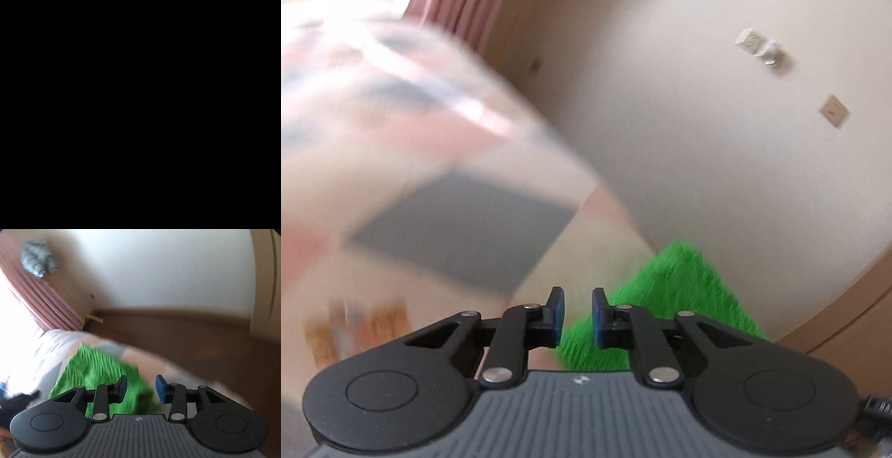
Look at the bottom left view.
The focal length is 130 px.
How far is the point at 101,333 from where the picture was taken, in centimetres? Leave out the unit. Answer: 159.2
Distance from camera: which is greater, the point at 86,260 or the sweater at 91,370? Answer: point at 86,260
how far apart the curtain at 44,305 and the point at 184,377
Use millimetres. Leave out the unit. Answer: 1777
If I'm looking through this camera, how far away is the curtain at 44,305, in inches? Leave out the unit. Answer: 49.9
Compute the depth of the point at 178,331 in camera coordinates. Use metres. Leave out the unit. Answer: 1.056
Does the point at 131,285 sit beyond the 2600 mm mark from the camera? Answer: no
